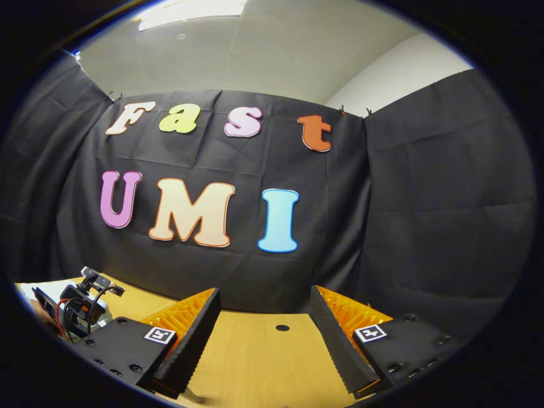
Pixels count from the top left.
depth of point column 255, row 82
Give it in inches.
72.3
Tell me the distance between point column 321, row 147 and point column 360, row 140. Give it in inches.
12.8
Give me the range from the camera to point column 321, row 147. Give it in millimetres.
927
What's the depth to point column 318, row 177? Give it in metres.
0.889
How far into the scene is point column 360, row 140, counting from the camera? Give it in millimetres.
998
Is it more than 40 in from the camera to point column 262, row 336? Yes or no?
No.
